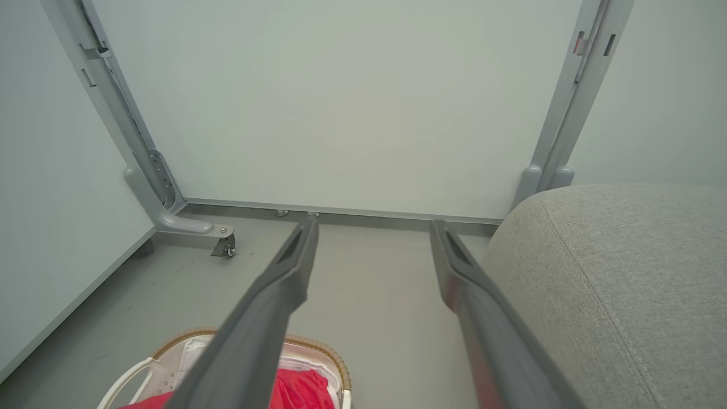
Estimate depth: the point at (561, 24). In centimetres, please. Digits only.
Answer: 46.7
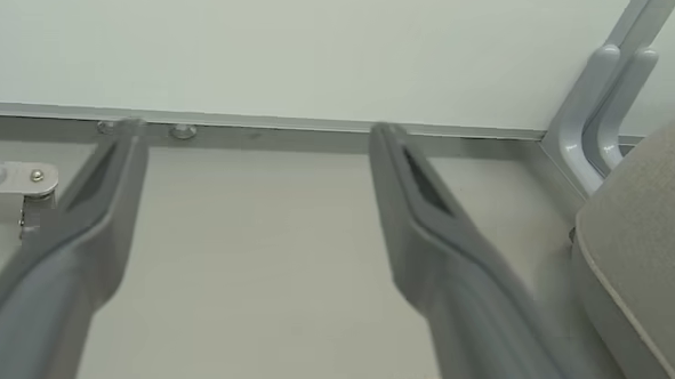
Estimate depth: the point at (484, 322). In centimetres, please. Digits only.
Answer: 7.6
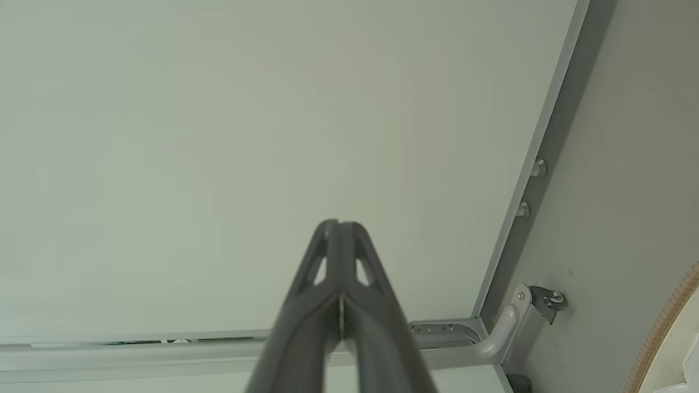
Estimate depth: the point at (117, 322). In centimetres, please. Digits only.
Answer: 84.2
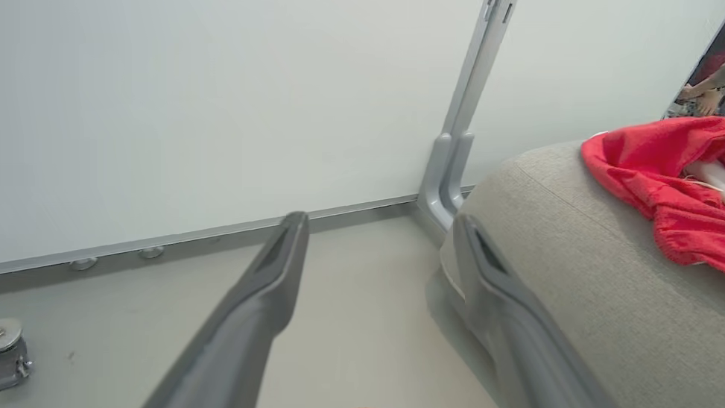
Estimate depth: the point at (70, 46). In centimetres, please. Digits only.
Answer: 39.3
